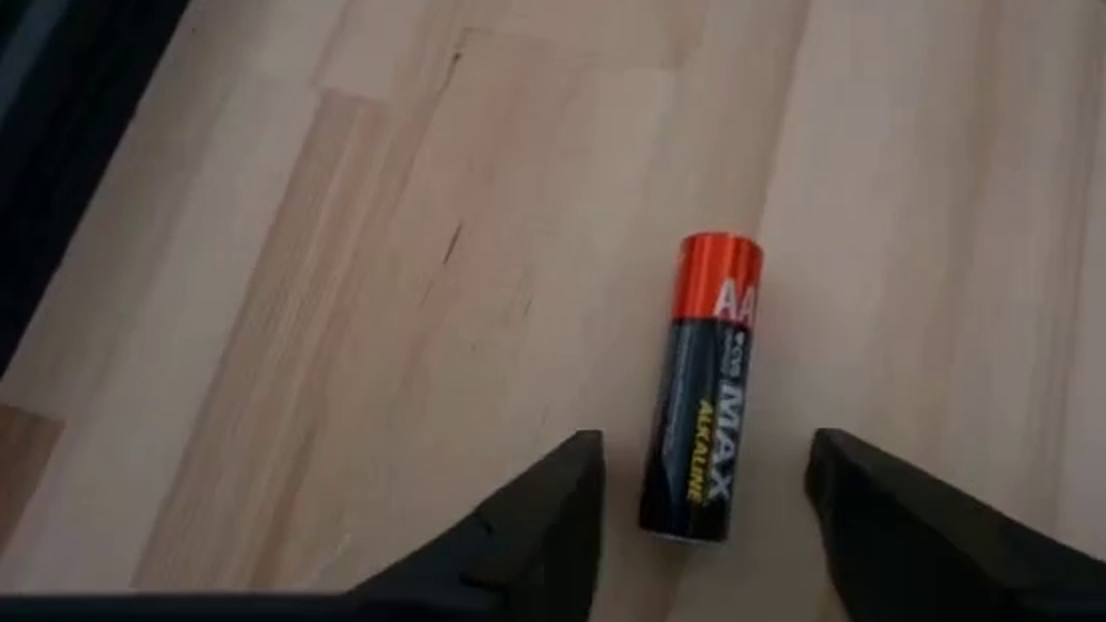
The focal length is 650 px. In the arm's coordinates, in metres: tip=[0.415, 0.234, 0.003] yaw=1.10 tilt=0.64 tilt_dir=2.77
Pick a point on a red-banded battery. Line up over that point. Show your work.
Red-banded battery: at (705, 387)
Where the gripper would land: (704, 458)
Error right in the image: about 0.001 m
Error up in the image: about 0.009 m
Image right, in the arm's axes = (cos(yaw), sin(yaw)) = (cos(1.10), sin(1.10)) = (0.454, 0.891)
Image up, in the arm's axes = (-sin(yaw), cos(yaw)) = (-0.891, 0.454)
Move = error right * image right + error up * image up = 0.001 * (0.454, 0.891) + 0.009 * (-0.891, 0.454) = (-0.008, 0.005) m
Target = tip + move = (0.415, 0.234) + (-0.008, 0.005) = (0.407, 0.239) m
Length of the move = sqrt((-0.008)^2 + 0.005^2) = 0.009 m
Lined up already (within 0.02 m)? 0.009 < 0.02, so yes
